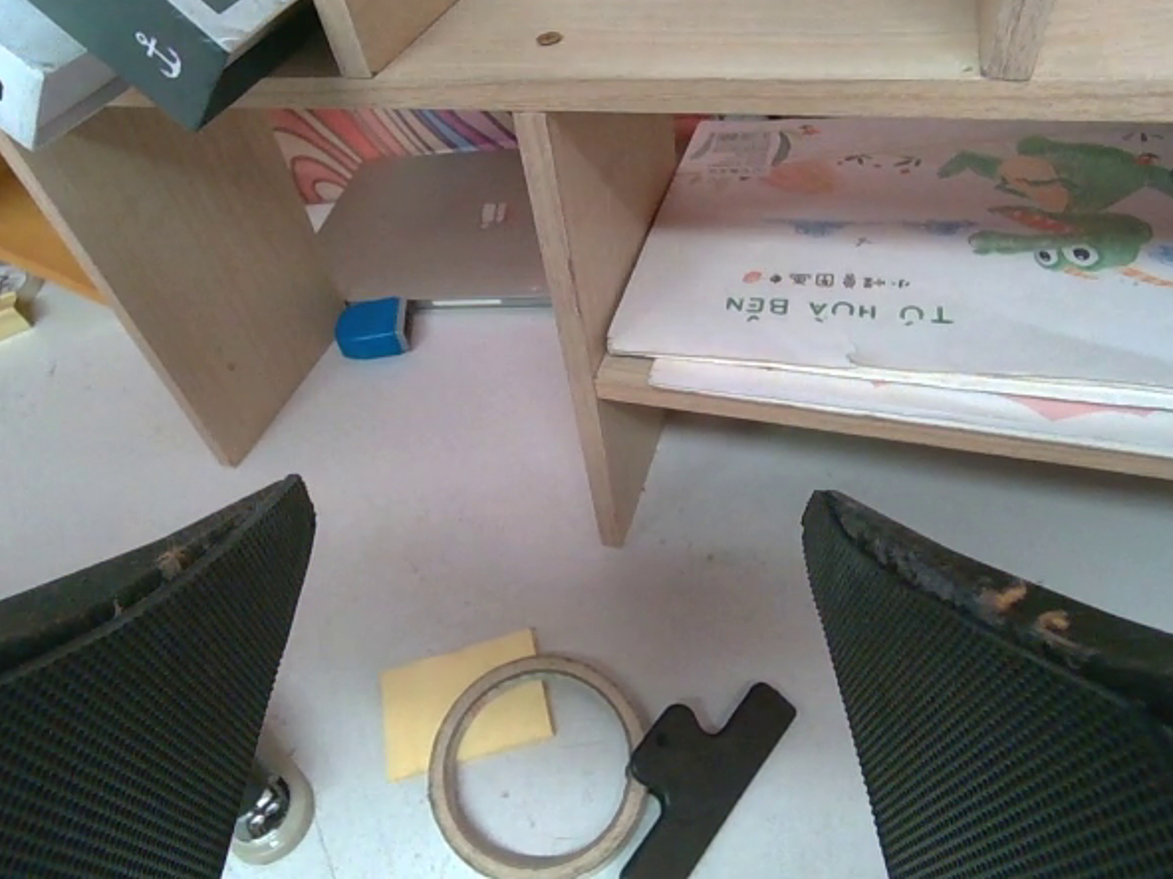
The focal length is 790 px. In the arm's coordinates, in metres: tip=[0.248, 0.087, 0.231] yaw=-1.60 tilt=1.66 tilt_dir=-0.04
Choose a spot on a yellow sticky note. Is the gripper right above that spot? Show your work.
Yellow sticky note: at (419, 691)
Spot straight below the gripper: (646, 851)
Gap right in the image ≈ -0.102 m
Gap up in the image ≈ 0.073 m
Image right, in the arm's axes = (cos(yaw), sin(yaw)) = (cos(-1.60), sin(-1.60)) = (-0.029, -1.000)
Image up, in the arm's axes = (-sin(yaw), cos(yaw)) = (1.000, -0.029)
Move = gap right × image right + gap up × image up = -0.102 × (-0.029, -1.000) + 0.073 × (1.000, -0.029) = (0.076, 0.100) m
Target = tip + move = (0.248, 0.087) + (0.076, 0.100) = (0.324, 0.187) m
Distance to move = √(0.076² + 0.100²) = 0.126 m
Lined up (within 0.02 m)? 0.126 ≥ 0.02, so no
